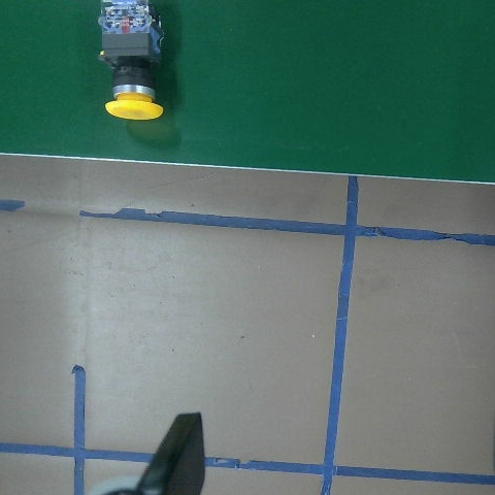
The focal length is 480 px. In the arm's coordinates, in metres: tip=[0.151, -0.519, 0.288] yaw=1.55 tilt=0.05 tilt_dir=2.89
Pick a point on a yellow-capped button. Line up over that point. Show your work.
Yellow-capped button: pixel (130, 105)
Where the gripper would land: (320, 290)
Error right in the image: about -0.134 m
Error up in the image: about 0.150 m
Image right, in the arm's axes = (cos(yaw), sin(yaw)) = (cos(1.55), sin(1.55)) = (0.021, 1.000)
Image up, in the arm's axes = (-sin(yaw), cos(yaw)) = (-1.000, 0.021)
Move = error right * image right + error up * image up = -0.134 * (0.021, 1.000) + 0.150 * (-1.000, 0.021) = (-0.153, -0.131) m
Goal = tip + move = (0.151, -0.519) + (-0.153, -0.131) = (-0.002, -0.650) m
Length of the move = sqrt((-0.153)^2 + (-0.131)^2) = 0.201 m
Lined up before the move (within 0.02 m)? 0.201 >= 0.02, so no
